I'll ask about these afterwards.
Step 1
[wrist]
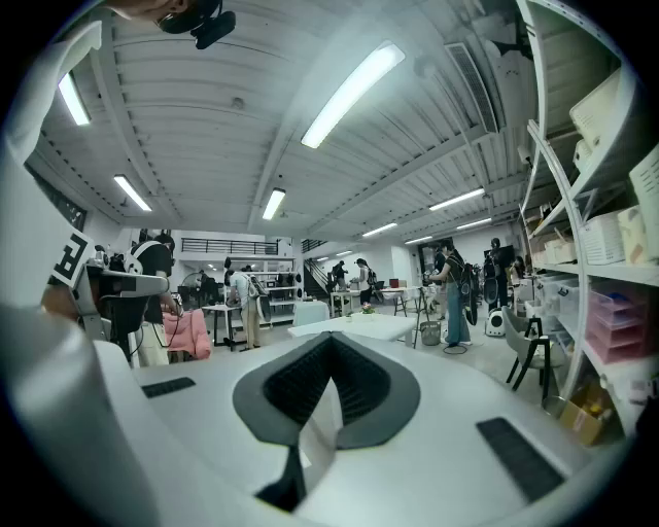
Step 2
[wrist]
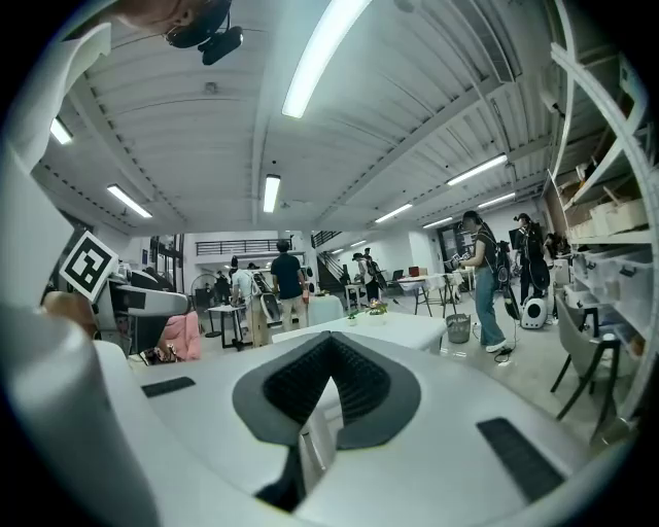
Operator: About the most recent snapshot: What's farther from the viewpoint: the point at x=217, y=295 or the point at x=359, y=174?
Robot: The point at x=217, y=295.
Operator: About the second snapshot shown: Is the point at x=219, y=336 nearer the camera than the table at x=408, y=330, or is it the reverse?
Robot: The table at x=408, y=330.
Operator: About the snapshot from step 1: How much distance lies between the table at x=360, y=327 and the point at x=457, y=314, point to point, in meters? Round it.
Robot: Approx. 1.8 m.
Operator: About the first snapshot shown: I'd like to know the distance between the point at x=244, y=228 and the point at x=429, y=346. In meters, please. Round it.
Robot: Approx. 5.4 m.
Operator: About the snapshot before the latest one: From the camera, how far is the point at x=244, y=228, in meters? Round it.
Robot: Approx. 4.4 m.
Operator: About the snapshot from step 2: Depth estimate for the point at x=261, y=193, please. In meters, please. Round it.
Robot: Approx. 2.7 m.
